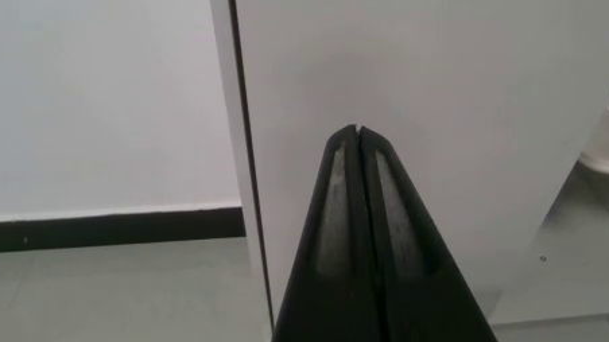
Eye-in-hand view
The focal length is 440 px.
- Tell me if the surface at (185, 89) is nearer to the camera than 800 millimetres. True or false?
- true
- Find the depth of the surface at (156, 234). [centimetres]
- In this image, the depth of the surface at (156, 234) is roughly 73.0 centimetres.
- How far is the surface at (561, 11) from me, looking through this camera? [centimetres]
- In camera coordinates, the surface at (561, 11) has a depth of 22.6 centimetres.
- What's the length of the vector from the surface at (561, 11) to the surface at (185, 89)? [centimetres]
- As the crow flies, the surface at (561, 11) to the surface at (185, 89) is 43.8 centimetres.
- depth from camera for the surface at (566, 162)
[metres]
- The surface at (566, 162) has a depth from the camera of 0.308 metres.
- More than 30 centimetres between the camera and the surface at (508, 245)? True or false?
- true
